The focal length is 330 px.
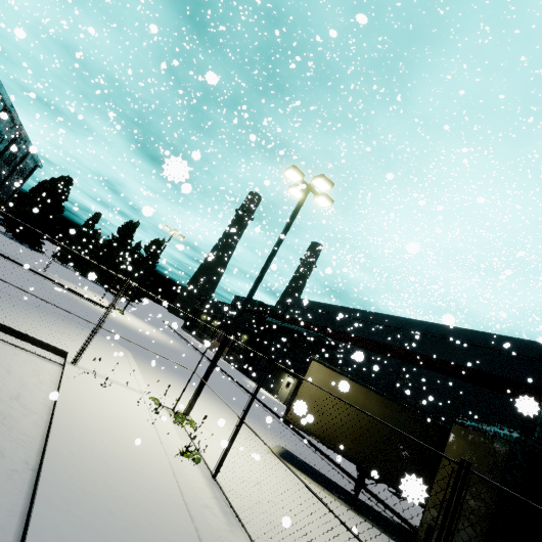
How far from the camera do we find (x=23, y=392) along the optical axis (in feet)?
22.6

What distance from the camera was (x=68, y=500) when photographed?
14.5 ft

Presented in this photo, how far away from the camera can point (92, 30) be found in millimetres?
6752

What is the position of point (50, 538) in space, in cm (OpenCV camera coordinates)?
(-249, 300, 375)

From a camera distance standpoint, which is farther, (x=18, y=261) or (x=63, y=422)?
(x=18, y=261)

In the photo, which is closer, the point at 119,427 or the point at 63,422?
the point at 63,422

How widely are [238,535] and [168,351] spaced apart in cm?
2086

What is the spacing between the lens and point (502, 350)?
20.5 m

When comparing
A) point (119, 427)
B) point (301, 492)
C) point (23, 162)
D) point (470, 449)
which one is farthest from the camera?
point (23, 162)

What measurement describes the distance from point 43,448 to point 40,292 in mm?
18002

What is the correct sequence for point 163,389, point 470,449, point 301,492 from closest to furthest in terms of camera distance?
point 470,449 → point 301,492 → point 163,389

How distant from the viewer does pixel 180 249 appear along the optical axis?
7788 millimetres

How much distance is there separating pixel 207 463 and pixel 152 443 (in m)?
1.65

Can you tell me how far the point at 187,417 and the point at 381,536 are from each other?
737cm

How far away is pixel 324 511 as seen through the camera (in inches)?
410

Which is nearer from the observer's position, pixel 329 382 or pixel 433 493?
pixel 433 493

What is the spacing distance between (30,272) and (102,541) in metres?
28.6

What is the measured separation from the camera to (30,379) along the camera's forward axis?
7.60m

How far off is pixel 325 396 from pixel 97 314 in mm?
18634

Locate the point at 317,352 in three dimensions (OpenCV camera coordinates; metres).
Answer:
(4.51, 7.93, 32.88)

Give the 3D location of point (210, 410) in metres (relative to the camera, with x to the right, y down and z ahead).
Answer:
(-2.74, 6.15, 14.75)

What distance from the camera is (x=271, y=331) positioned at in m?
41.1

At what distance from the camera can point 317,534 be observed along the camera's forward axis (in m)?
8.56
